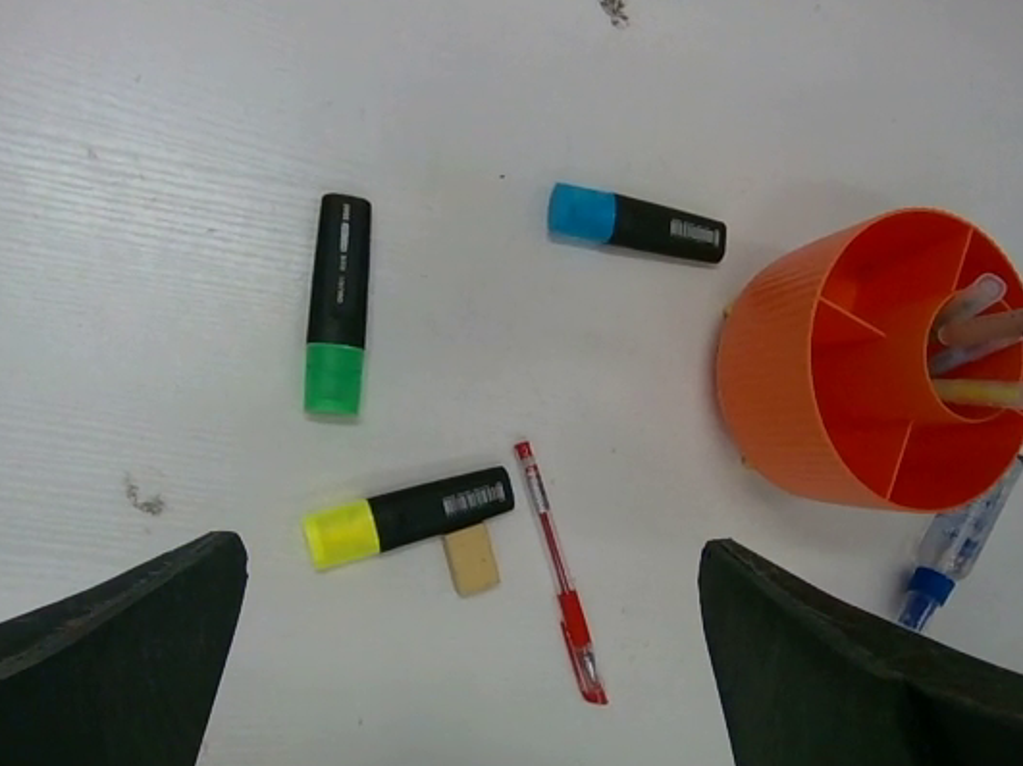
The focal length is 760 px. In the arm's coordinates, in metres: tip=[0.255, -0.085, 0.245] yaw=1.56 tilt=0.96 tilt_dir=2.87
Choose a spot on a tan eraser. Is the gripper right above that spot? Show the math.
Tan eraser: at (471, 553)
Spot straight below the gripper: (326, 513)
Offset right in the image ≈ 0.071 m
Offset up in the image ≈ -0.020 m
Image right, in the arm's axes = (cos(yaw), sin(yaw)) = (cos(1.56), sin(1.56)) = (0.011, 1.000)
Image up, in the arm's axes = (-sin(yaw), cos(yaw)) = (-1.000, 0.011)
Move = offset right × image right + offset up × image up = 0.071 × (0.011, 1.000) + (-0.020) × (-1.000, 0.011) = (0.021, 0.071) m
Goal = tip + move = (0.255, -0.085) + (0.021, 0.071) = (0.276, -0.014) m
Distance to move = √(0.021² + 0.071²) = 0.074 m
Lined up (within 0.02 m)? 0.074 ≥ 0.02, so no
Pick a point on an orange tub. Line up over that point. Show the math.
Orange tub: at (804, 366)
Spot straight below the gripper: (326, 513)
Offset right in the image ≈ 0.200 m
Offset up in the image ≈ 0.067 m
Image right, in the arm's axes = (cos(yaw), sin(yaw)) = (cos(1.56), sin(1.56)) = (0.011, 1.000)
Image up, in the arm's axes = (-sin(yaw), cos(yaw)) = (-1.000, 0.011)
Move = offset right × image right + offset up × image up = 0.200 × (0.011, 1.000) + 0.067 × (-1.000, 0.011) = (-0.065, 0.201) m
Goal = tip + move = (0.255, -0.085) + (-0.065, 0.201) = (0.190, 0.116) m
Distance to move = √((-0.065)² + 0.201²) = 0.211 m
Lined up already (within 0.02 m)? 0.211 ≥ 0.02, so no
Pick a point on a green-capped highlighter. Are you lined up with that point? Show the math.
Green-capped highlighter: at (341, 249)
Spot straight below the gripper: (326, 513)
Offset right in the image ≈ 0.005 m
Offset up in the image ≈ 0.124 m
Image right, in the arm's axes = (cos(yaw), sin(yaw)) = (cos(1.56), sin(1.56)) = (0.011, 1.000)
Image up, in the arm's axes = (-sin(yaw), cos(yaw)) = (-1.000, 0.011)
Move = offset right × image right + offset up × image up = 0.005 × (0.011, 1.000) + 0.124 × (-1.000, 0.011) = (-0.124, 0.006) m
Goal = tip + move = (0.255, -0.085) + (-0.124, 0.006) = (0.131, -0.079) m
Distance to move = √((-0.124)² + 0.006²) = 0.124 m
Lined up (within 0.02 m)? 0.124 ≥ 0.02, so no
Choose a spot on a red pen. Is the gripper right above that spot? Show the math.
Red pen: at (577, 636)
Spot straight below the gripper: (326, 513)
Offset right in the image ≈ 0.132 m
Offset up in the image ≈ -0.067 m
Image right, in the arm's axes = (cos(yaw), sin(yaw)) = (cos(1.56), sin(1.56)) = (0.011, 1.000)
Image up, in the arm's axes = (-sin(yaw), cos(yaw)) = (-1.000, 0.011)
Move = offset right × image right + offset up × image up = 0.132 × (0.011, 1.000) + (-0.067) × (-1.000, 0.011) = (0.068, 0.131) m
Goal = tip + move = (0.255, -0.085) + (0.068, 0.131) = (0.323, 0.046) m
Distance to move = √(0.068² + 0.131²) = 0.148 m
Lined up (within 0.02 m)? 0.148 ≥ 0.02, so no
